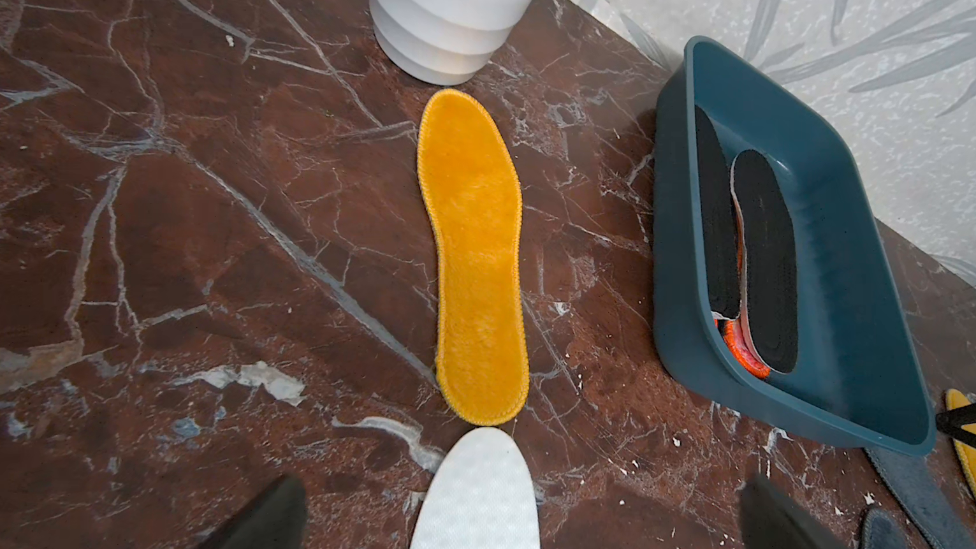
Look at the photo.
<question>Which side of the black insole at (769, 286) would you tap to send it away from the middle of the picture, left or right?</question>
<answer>left</answer>
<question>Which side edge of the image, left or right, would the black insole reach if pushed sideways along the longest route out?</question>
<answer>left</answer>
